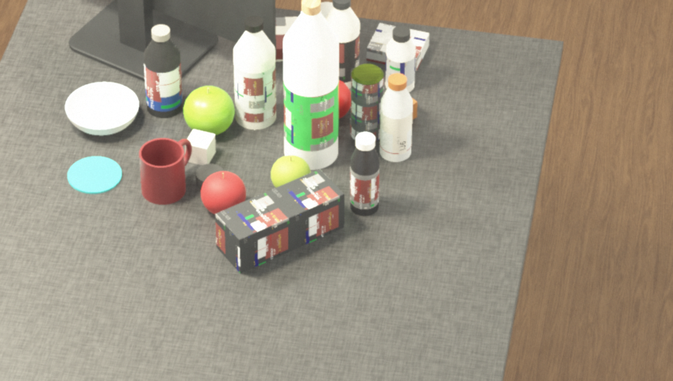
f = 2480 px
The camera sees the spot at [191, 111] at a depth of 4.07 m.
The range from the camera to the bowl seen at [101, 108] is 4.16 m.
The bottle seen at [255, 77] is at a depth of 4.05 m.
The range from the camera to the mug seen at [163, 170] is 3.94 m.
